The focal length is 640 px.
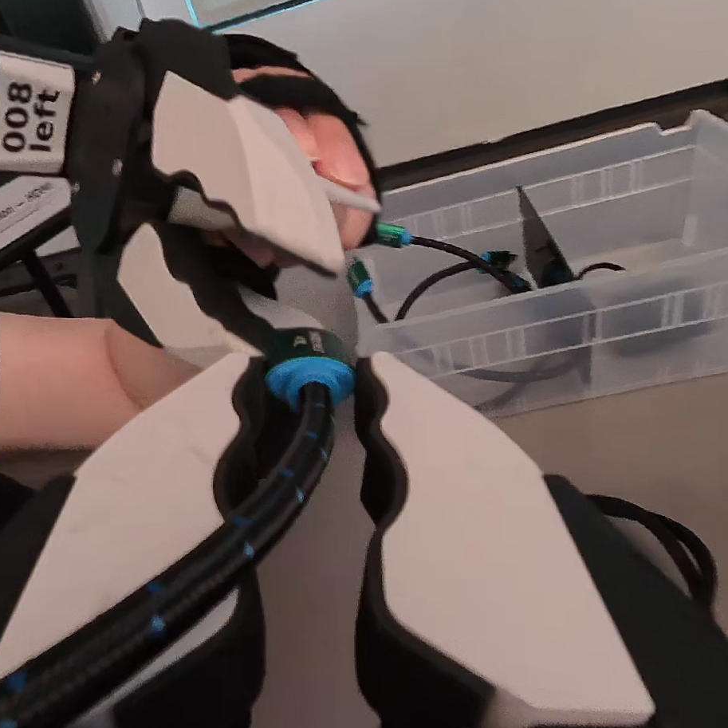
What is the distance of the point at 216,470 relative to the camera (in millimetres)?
93

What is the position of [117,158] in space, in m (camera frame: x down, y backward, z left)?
(-0.067, -0.213, 0.083)

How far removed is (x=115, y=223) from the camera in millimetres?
218

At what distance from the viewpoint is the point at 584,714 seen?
0.063 metres

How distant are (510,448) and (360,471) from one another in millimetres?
349

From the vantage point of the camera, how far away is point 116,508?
8.5cm

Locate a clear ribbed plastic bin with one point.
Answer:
[715,265]

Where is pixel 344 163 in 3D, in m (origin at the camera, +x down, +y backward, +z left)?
(-0.058, -0.196, 0.007)

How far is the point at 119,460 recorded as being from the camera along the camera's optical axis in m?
0.094

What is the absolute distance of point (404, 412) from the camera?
0.356 ft

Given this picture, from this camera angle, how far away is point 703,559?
29.7cm

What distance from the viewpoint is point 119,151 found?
0.211 metres
